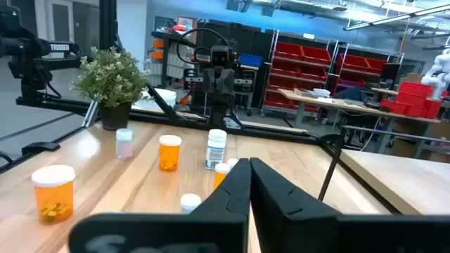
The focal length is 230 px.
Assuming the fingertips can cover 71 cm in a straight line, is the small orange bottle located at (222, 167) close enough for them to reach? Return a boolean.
True
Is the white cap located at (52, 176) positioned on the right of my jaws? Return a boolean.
False
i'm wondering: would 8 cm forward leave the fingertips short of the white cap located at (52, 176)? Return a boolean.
True
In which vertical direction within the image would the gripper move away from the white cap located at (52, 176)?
Up
